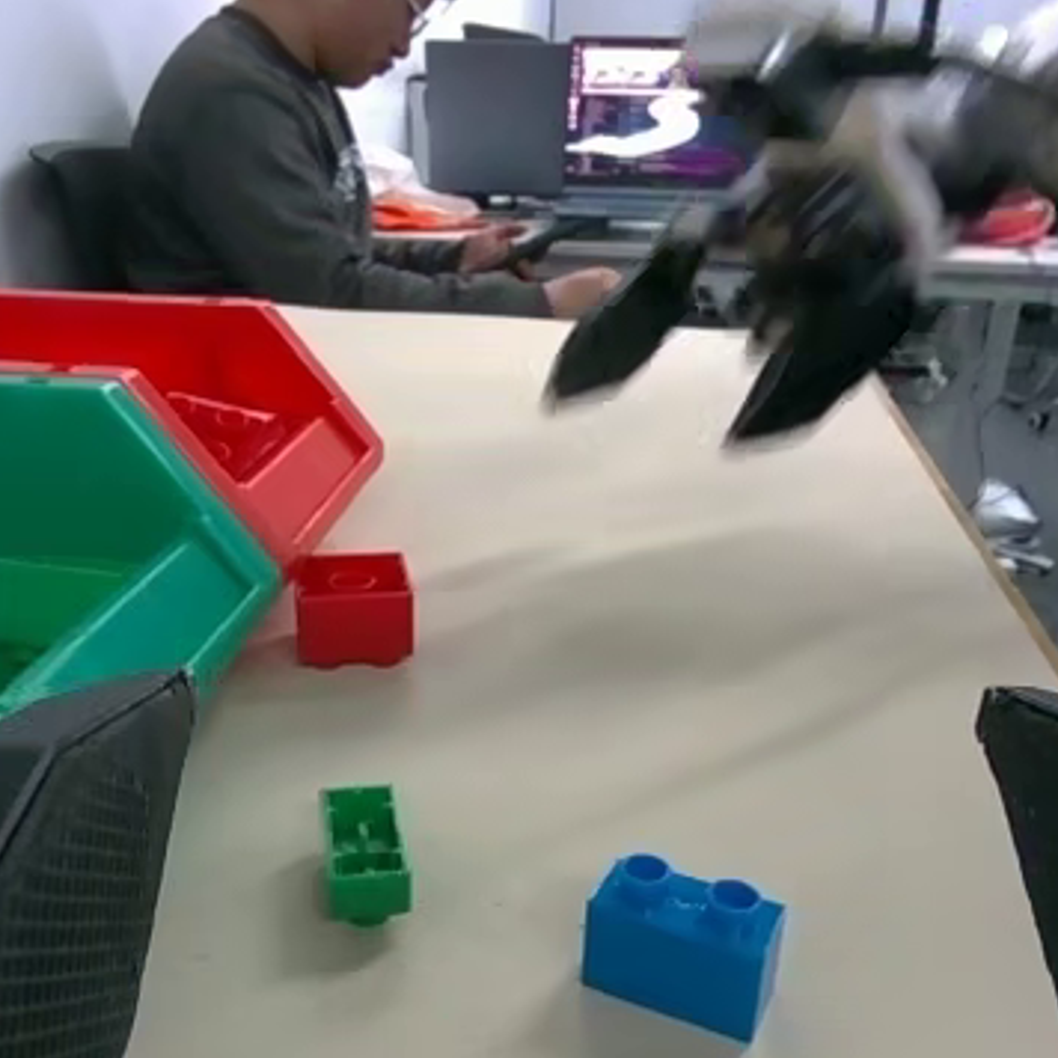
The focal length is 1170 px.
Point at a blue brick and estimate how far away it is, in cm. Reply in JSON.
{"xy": [676, 943], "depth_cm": 20.6}
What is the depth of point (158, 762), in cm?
9.2
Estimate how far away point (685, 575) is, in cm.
38.9
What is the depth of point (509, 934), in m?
0.228
